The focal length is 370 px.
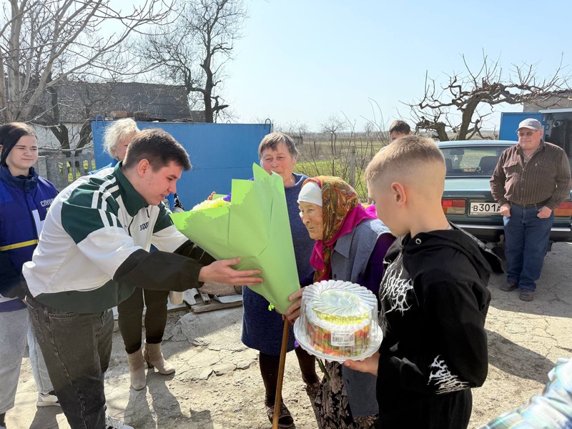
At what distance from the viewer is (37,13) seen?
413cm

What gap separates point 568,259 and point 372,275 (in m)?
5.92

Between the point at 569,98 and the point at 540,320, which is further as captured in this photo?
the point at 569,98

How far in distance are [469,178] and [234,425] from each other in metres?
4.88

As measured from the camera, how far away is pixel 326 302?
138 cm

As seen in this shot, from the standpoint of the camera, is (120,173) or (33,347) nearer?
(120,173)

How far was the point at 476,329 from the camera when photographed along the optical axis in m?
1.02

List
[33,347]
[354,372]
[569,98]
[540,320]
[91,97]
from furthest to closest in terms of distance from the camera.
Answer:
1. [91,97]
2. [569,98]
3. [540,320]
4. [33,347]
5. [354,372]

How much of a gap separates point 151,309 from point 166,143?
6.29 feet

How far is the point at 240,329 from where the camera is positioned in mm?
3994

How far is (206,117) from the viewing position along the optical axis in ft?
74.3

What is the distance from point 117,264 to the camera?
4.91 ft

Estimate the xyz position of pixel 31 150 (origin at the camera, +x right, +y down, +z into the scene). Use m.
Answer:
(-1.84, -0.46, 2.67)

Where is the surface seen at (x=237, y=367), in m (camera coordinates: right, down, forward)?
(-0.44, 1.39, 3.36)

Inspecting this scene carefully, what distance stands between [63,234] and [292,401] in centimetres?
209

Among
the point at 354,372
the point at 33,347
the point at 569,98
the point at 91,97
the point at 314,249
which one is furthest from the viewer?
the point at 91,97

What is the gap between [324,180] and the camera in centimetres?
192

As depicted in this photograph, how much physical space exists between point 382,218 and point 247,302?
1465 mm

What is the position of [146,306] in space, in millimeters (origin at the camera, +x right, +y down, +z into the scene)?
(-1198, 791, 3178)

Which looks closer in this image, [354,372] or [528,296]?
[354,372]

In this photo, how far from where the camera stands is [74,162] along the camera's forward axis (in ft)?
22.4

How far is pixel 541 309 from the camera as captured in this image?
4.37m

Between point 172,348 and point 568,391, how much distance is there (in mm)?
3632
